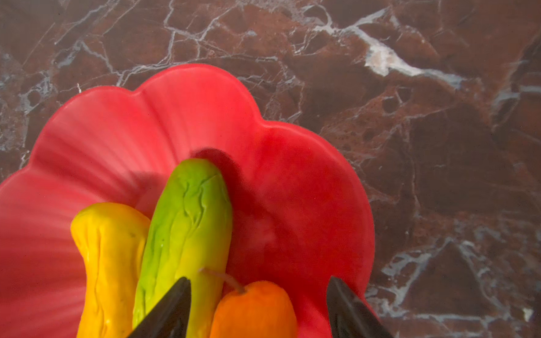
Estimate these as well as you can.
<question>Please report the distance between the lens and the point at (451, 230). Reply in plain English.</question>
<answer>The point at (451, 230) sits about 136 millimeters away.</answer>
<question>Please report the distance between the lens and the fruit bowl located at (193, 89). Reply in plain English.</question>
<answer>The fruit bowl located at (193, 89) sits about 124 millimeters away.</answer>
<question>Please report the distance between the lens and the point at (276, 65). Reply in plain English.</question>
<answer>The point at (276, 65) sits about 171 millimeters away.</answer>
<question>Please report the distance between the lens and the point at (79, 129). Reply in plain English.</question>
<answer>The point at (79, 129) sits about 135 millimeters away.</answer>
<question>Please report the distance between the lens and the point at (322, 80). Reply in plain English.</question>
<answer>The point at (322, 80) sits about 164 millimeters away.</answer>
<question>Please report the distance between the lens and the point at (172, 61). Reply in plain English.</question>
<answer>The point at (172, 61) sits about 187 millimeters away.</answer>
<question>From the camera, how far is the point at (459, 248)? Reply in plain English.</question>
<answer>Close to 134 millimeters.</answer>
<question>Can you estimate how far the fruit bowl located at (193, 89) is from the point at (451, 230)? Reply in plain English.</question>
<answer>Around 179 millimeters.</answer>
